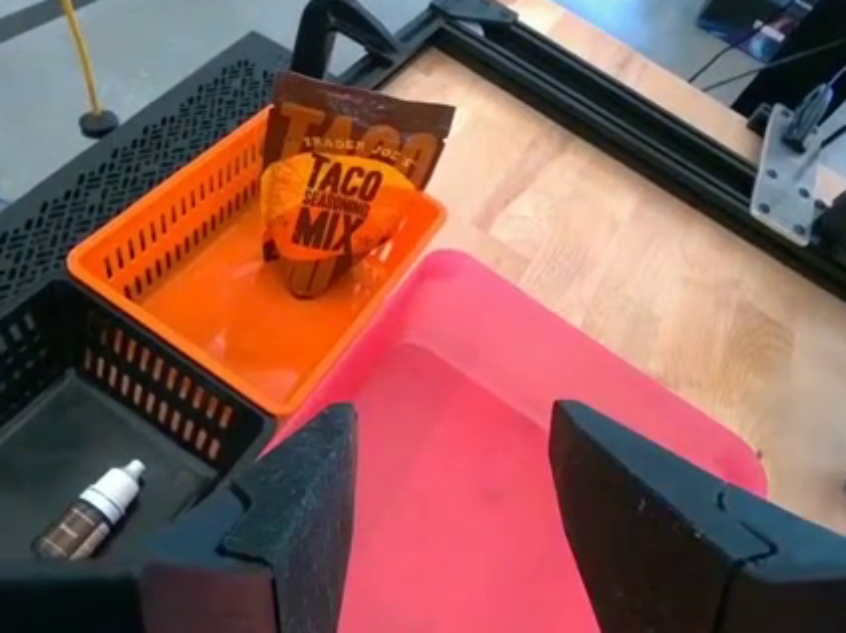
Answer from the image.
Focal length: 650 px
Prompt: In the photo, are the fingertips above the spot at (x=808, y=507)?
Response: Yes.

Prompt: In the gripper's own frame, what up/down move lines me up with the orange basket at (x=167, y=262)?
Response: Down 3.3 centimeters.

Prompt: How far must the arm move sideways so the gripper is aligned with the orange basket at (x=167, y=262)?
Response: Left 12.1 centimeters.

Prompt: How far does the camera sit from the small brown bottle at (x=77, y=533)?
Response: 23.9 centimeters.

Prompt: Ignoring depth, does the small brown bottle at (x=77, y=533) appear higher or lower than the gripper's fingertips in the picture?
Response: Lower.

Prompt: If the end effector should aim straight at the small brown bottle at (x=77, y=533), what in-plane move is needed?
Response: Left 12.6 centimeters, down 10.4 centimeters.

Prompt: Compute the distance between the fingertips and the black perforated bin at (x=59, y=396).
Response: 23.1 centimeters.

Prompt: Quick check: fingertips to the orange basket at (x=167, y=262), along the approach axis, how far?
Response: 21.5 centimeters.

